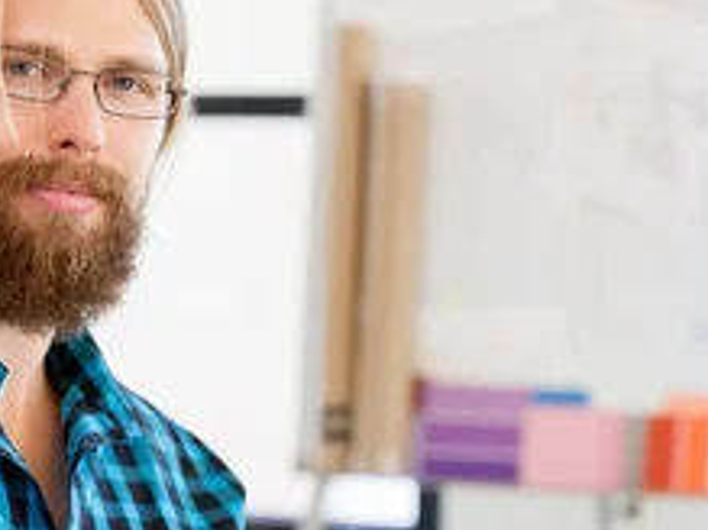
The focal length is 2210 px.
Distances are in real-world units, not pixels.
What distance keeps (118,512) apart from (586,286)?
0.99 metres

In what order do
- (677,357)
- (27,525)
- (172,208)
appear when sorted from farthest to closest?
(172,208) > (677,357) > (27,525)

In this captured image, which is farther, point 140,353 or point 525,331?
point 140,353

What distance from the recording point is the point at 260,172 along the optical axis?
3.62m

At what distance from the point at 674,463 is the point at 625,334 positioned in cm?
15

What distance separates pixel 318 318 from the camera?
8.49 feet

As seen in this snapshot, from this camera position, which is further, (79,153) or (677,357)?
(677,357)

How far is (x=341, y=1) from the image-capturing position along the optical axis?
2588mm

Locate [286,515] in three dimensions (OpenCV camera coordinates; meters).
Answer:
(-0.11, 0.41, 3.59)

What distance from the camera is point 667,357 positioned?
2.47 m

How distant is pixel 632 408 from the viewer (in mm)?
2478

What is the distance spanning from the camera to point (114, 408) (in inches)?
65.6

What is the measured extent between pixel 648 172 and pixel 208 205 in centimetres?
132

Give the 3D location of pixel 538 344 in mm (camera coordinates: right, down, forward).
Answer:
(208, 90, 2503)

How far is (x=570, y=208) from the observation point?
8.21ft

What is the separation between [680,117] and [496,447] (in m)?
0.42

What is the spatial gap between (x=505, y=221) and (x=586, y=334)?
158 mm

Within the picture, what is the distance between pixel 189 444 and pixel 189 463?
2 cm

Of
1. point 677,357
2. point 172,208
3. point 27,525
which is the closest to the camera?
point 27,525

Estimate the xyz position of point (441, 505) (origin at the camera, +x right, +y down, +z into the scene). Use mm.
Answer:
(125, 346, 3172)

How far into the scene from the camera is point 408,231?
99.9 inches

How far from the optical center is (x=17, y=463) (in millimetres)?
1510

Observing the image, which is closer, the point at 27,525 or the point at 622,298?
the point at 27,525
